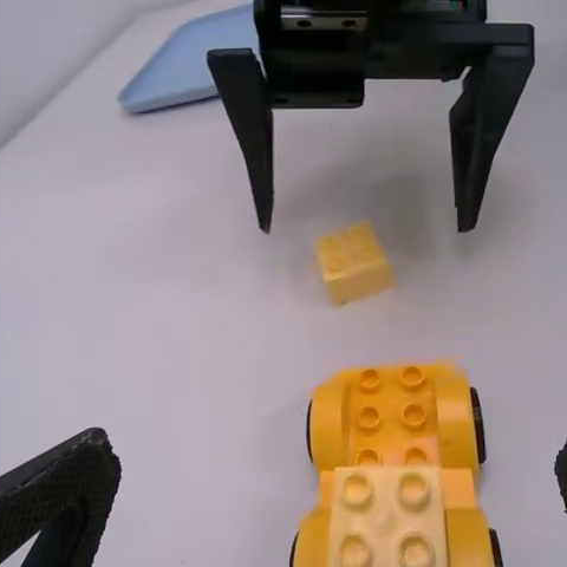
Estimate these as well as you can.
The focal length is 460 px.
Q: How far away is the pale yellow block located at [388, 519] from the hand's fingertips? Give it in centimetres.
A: 4.6
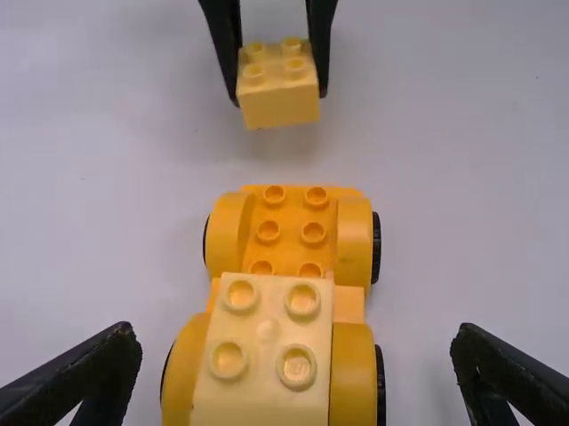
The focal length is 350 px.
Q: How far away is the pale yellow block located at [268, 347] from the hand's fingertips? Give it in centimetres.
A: 1.0
